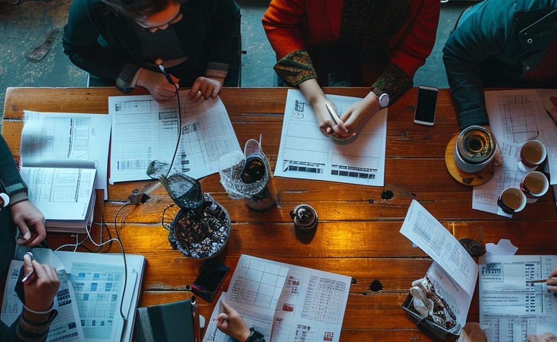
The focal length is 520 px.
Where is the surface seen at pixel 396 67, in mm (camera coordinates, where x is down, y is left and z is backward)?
(-387, -448, -1950)

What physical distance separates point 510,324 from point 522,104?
0.81m

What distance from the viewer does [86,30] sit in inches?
80.0

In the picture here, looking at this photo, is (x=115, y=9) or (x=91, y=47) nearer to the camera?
(x=115, y=9)

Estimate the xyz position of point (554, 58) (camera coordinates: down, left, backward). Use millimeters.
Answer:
(-420, -1022, -1850)

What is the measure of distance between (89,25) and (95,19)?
0.14 ft

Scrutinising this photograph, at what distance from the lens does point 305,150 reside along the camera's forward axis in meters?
1.91

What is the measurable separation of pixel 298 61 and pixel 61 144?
2.97ft

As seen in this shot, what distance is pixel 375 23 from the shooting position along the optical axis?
6.67ft

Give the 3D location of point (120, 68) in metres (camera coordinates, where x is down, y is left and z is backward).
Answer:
(-0.38, 0.58, -2.09)

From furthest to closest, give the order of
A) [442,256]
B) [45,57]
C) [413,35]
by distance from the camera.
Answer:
[45,57] > [413,35] > [442,256]

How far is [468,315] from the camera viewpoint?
65.0 inches

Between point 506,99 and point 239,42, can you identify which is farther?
point 239,42

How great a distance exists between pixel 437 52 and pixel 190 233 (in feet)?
5.89

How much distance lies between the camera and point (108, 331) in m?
1.75

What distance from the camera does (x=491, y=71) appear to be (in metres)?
2.05

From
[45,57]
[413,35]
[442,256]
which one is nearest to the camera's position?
[442,256]

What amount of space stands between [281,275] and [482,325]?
697mm

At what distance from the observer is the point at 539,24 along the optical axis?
1.72 meters

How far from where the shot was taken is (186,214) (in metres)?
1.80

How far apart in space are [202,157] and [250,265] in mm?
434

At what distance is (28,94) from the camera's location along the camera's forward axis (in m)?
2.09

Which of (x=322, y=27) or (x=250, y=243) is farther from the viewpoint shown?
(x=322, y=27)
